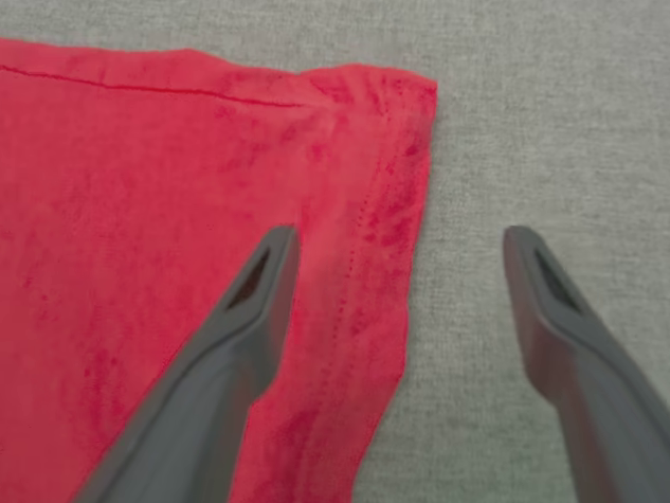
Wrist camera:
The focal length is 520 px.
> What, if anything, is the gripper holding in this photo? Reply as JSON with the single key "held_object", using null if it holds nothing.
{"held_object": null}
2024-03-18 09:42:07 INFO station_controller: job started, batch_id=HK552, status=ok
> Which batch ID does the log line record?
The log line records the batch ID HK552.
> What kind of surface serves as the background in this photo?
A grey, woven-looking fabric surface
> please estimate depth for the red hem at (396, 185)
Use millimeters. No need to be exact. Digits only.
152
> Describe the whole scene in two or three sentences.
A piece of red fabric with stitched edges lies on a grey, woven-looking surface, filling much of the left side of the view. Two grey gripper fingers reach in from the bottom, spread apart with nothing between their tips being gripped.
